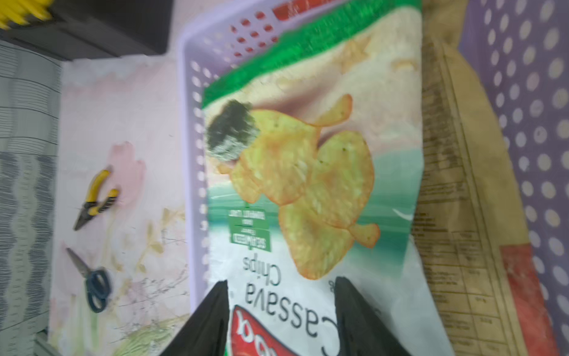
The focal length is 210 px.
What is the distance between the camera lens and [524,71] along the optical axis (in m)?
0.122

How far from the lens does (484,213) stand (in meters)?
0.127

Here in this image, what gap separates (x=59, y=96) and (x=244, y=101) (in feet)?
2.118

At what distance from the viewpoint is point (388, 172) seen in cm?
11.4

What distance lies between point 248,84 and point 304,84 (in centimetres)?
4.8

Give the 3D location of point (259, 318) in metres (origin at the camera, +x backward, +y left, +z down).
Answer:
(-0.153, 0.019, 0.096)

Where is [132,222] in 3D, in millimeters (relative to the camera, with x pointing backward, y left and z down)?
(-352, 263, 71)

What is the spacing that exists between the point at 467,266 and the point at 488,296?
0.058 feet

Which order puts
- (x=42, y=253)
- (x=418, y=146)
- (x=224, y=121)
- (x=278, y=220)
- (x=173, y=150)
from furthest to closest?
(x=42, y=253) > (x=173, y=150) > (x=224, y=121) > (x=278, y=220) > (x=418, y=146)

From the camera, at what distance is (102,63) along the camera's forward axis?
1.337 ft

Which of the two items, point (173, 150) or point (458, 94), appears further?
point (173, 150)

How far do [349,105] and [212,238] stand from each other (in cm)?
15.9

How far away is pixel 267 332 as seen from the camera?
14.8cm

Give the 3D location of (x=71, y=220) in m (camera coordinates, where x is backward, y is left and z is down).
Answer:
(-0.430, 0.455, 0.084)

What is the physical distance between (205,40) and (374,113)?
187 mm

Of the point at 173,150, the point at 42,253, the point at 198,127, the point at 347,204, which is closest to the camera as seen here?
the point at 347,204

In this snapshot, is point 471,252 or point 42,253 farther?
point 42,253

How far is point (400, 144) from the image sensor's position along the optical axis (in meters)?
0.110

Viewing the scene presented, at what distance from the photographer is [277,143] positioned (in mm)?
149

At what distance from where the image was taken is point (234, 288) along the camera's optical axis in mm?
170

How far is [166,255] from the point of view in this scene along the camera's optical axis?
318 mm

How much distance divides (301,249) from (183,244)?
0.236m
